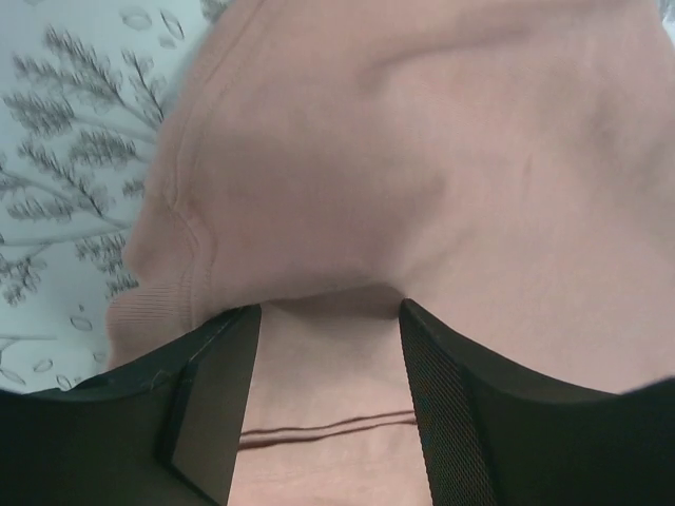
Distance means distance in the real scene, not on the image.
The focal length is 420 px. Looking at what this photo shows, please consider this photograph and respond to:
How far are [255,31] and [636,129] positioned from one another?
0.15 meters

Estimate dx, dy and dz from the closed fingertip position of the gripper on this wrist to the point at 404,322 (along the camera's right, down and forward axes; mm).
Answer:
(25, 3, -17)

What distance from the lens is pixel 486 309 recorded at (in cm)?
18.5

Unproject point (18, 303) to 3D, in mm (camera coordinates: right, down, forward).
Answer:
(-96, 14, 127)

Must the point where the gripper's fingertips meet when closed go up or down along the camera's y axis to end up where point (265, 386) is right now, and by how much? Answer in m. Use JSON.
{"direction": "down", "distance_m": 0.035}

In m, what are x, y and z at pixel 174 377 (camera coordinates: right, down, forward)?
(-0.029, 0.022, 0.076)

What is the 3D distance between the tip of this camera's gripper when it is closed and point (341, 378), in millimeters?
48

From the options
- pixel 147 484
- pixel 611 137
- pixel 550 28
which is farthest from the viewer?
pixel 611 137

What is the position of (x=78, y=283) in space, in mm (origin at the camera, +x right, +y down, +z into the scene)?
(-79, 8, 129)

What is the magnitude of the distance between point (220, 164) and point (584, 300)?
7.15 inches

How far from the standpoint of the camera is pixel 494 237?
167 millimetres

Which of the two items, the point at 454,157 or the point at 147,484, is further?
the point at 454,157

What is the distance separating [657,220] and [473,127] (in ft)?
0.38

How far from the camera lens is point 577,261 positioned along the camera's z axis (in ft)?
0.62

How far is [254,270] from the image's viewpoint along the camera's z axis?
136mm

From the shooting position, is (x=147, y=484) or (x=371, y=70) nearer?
(x=147, y=484)

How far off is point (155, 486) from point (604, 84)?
0.604 feet

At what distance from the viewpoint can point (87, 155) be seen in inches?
4.53

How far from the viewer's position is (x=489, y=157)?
150 mm

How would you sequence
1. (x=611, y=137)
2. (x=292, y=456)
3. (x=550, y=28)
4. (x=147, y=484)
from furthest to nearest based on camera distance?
1. (x=292, y=456)
2. (x=611, y=137)
3. (x=550, y=28)
4. (x=147, y=484)

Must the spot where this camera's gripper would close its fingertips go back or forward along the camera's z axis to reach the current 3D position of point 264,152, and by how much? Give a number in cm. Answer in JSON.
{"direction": "back", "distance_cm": 2.4}

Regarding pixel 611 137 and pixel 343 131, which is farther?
pixel 611 137

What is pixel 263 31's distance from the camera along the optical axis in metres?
0.11

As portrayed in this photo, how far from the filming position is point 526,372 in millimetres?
81

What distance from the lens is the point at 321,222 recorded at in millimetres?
139

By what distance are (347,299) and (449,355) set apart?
0.07 metres
